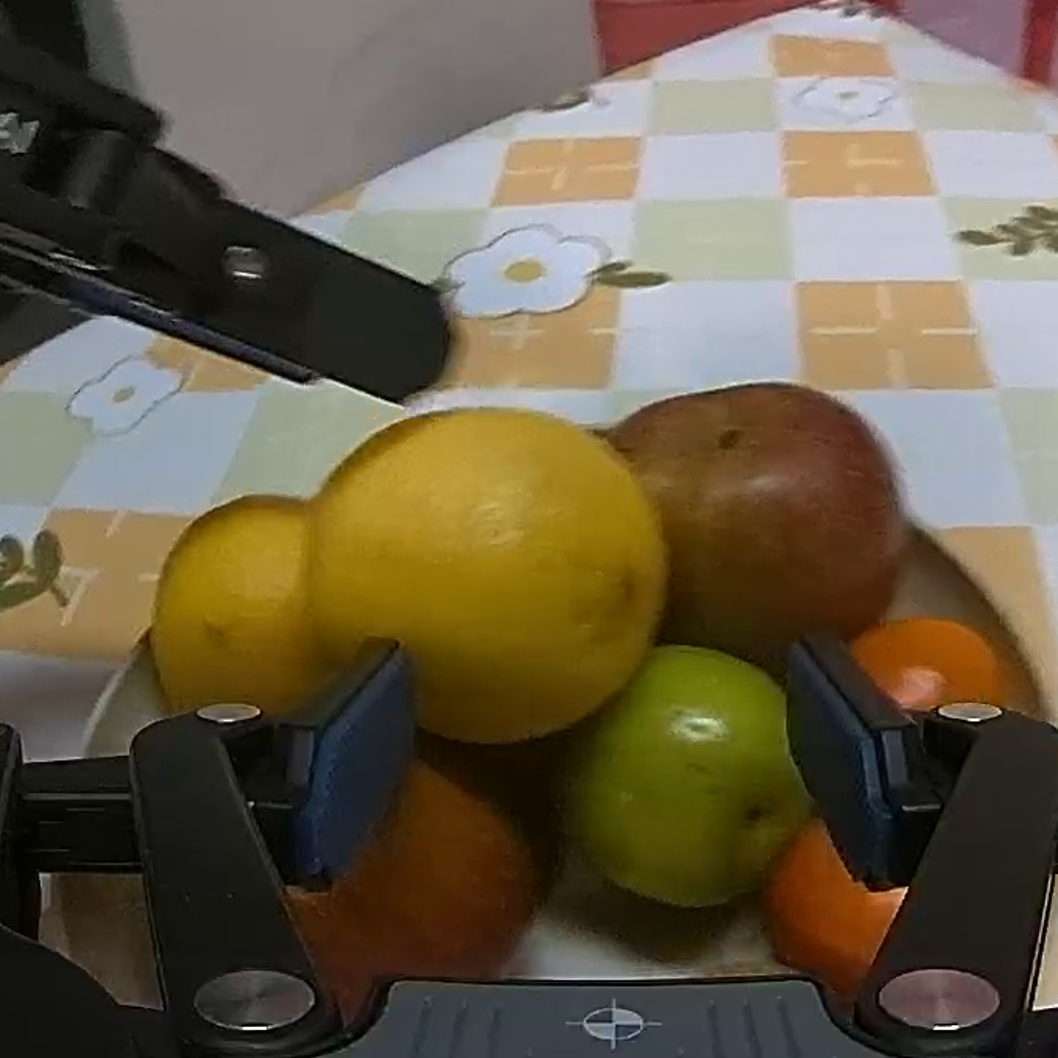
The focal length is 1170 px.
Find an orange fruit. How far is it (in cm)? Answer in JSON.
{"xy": [926, 664], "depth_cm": 20.4}
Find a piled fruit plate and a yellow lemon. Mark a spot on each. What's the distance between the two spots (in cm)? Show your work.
Piled fruit plate: at (596, 602), depth ≈ 17.5 cm
Yellow lemon: at (483, 538), depth ≈ 17.0 cm
Offset across the image ≈ 1.9 cm
Depth offset = 17.5 - 17.0 = 0.5 cm
Total distance = sqrt(offset across the image^2 + depth offset^2) = sqrt(1.9^2 + 0.5^2) = 2.0 cm
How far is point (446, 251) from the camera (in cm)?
40.8
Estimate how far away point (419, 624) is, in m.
0.168
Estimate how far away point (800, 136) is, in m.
0.452
